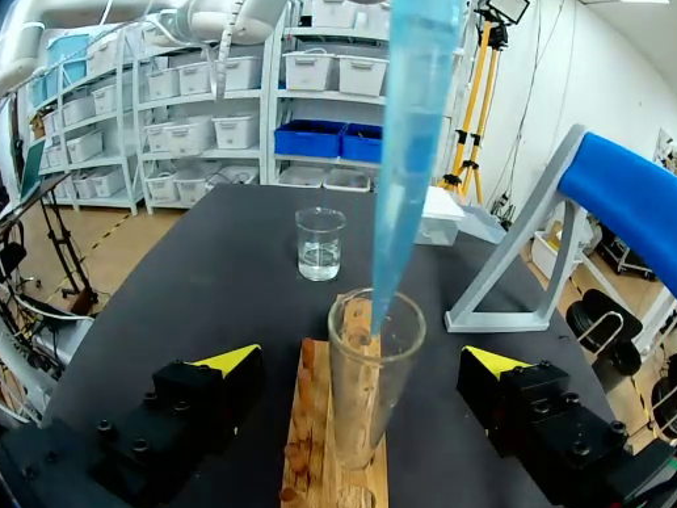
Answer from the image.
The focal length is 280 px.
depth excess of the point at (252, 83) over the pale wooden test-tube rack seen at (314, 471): 137 cm.
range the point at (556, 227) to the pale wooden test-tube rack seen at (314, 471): 225 cm.
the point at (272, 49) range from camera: 131 cm.
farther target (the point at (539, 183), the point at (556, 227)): The point at (556, 227).
